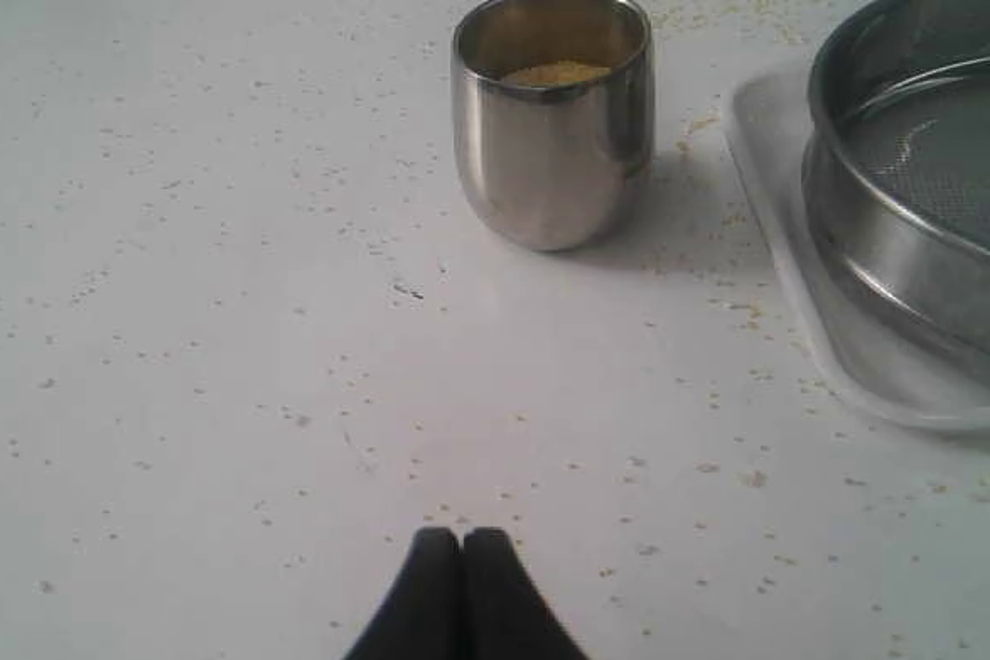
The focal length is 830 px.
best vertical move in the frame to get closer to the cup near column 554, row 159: up
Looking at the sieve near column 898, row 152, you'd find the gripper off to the left in this shot.
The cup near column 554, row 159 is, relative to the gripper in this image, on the right.
